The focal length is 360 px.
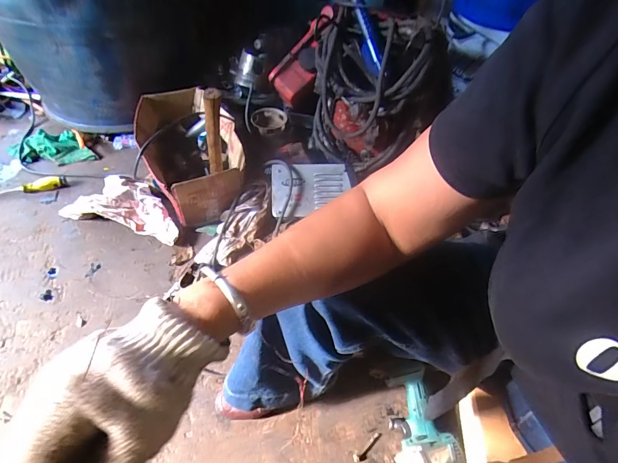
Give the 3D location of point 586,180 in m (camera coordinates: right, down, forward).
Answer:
(0.143, -0.026, 0.187)

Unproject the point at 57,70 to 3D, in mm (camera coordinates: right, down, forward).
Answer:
(-673, -430, 945)

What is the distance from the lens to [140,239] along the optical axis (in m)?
0.933

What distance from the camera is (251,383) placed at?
1.852 feet

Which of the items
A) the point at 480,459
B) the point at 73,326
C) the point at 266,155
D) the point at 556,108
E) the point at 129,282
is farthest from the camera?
the point at 266,155

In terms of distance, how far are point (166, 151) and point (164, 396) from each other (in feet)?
3.117

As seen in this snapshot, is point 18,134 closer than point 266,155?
No

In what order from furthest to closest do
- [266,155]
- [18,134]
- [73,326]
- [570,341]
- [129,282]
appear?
[18,134] > [266,155] > [129,282] > [73,326] > [570,341]

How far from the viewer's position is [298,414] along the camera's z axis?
706mm

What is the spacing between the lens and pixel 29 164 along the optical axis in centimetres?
104.6

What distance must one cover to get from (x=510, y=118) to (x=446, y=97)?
2.820 feet

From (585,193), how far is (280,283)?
19.7cm

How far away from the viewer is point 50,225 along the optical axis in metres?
0.937

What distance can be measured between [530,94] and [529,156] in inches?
1.37

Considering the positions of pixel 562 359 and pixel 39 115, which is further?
pixel 39 115

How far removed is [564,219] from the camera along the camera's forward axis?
0.201 m

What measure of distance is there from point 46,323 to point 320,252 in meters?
0.781

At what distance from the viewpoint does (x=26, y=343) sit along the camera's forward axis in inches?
29.43

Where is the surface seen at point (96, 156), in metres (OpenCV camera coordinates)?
(-0.650, -0.230, 1.081)

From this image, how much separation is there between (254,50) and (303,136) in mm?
309

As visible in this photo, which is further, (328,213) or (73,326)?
(73,326)

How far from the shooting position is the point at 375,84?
846 millimetres

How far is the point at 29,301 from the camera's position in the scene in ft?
2.635
